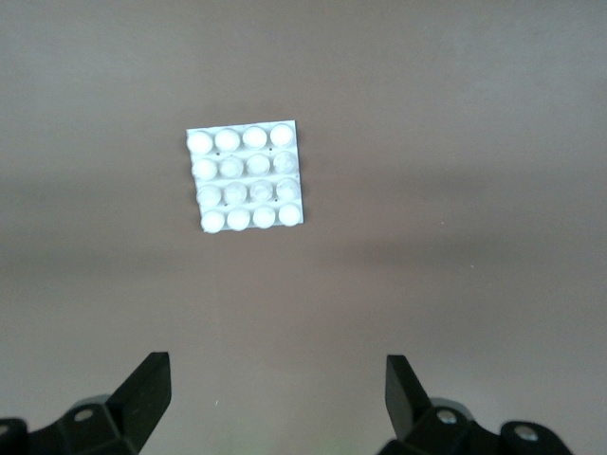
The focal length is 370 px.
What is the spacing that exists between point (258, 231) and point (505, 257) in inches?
13.17

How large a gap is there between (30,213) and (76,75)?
18.2cm

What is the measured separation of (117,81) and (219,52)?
0.398 ft

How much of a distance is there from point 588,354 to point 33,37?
0.841 metres

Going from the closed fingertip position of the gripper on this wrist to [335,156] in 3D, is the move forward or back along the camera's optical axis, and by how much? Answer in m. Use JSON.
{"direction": "forward", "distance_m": 0.285}

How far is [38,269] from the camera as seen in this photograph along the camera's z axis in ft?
1.566

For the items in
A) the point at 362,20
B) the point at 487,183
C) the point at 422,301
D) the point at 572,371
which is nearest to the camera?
the point at 362,20

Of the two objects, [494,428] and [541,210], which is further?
[494,428]

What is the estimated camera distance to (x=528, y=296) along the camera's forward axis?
51.6 centimetres

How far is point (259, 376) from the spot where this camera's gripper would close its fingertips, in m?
0.415

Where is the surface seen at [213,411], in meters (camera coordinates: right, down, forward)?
(-0.142, 0.282, 0.561)

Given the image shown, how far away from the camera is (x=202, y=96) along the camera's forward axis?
422 mm

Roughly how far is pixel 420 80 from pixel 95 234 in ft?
1.452

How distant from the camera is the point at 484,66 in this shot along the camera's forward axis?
16.57 inches

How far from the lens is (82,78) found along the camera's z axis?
409mm

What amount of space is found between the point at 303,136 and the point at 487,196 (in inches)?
9.80

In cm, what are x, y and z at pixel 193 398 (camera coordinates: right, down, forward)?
(-17.1, 25.7, 55.2)

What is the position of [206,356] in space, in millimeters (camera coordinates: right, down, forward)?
(-144, 185, 529)

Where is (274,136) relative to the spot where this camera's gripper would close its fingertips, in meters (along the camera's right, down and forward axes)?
(-0.025, -0.165, 0.258)

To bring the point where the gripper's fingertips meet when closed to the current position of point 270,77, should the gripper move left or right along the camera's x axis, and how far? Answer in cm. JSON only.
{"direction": "left", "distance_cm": 2.9}

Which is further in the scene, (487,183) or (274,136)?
(487,183)

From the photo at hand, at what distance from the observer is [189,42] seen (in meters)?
0.402

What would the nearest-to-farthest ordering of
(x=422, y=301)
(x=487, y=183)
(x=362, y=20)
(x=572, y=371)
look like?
1. (x=362, y=20)
2. (x=487, y=183)
3. (x=422, y=301)
4. (x=572, y=371)

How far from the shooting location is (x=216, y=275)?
0.490 m

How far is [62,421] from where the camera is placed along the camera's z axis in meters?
0.108

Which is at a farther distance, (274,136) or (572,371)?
(572,371)

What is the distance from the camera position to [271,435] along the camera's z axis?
0.581 metres
